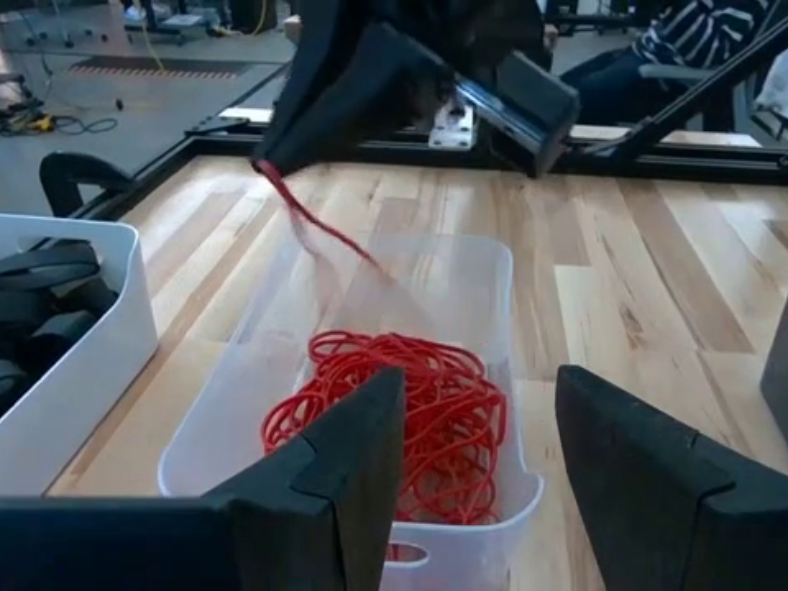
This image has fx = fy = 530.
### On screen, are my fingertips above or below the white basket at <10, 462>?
above

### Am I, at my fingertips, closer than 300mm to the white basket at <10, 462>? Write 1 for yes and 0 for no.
1

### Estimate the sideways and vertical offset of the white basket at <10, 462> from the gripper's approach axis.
left by 205mm, down by 95mm

